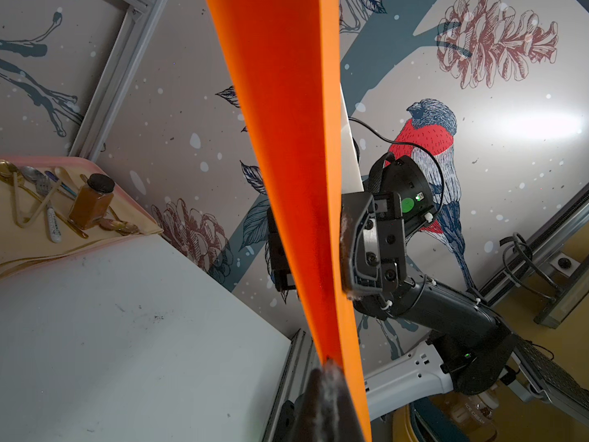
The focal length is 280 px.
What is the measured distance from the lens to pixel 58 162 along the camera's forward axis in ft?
2.356

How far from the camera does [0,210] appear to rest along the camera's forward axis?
1.806 feet

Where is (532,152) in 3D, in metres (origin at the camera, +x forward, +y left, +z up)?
(0.563, -0.530, 0.143)

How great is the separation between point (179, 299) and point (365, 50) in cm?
65.7

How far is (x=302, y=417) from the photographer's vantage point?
71 mm

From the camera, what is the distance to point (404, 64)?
0.583 metres

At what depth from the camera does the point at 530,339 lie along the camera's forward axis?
0.698m

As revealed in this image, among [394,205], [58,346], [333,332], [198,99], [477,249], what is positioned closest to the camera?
[333,332]

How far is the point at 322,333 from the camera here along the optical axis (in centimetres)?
11.8

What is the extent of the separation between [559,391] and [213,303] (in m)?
0.755

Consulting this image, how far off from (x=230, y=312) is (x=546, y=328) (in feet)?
2.774

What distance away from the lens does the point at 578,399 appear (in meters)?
0.535

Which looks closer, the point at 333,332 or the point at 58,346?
the point at 333,332

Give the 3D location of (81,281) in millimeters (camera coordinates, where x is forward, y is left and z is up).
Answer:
(546, 381, -103)

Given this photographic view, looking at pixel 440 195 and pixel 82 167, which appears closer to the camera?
pixel 440 195

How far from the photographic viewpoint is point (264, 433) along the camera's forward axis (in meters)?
0.521

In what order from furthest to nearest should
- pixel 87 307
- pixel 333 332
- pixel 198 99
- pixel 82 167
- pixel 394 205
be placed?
pixel 82 167 > pixel 198 99 > pixel 87 307 > pixel 394 205 > pixel 333 332

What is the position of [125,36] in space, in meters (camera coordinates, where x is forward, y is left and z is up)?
(0.681, 0.383, 0.397)

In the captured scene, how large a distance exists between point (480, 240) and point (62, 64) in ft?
3.345

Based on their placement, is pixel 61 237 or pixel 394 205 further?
pixel 61 237

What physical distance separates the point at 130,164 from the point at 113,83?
0.604 ft

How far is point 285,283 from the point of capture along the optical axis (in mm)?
205

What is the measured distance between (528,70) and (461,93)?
0.134 metres
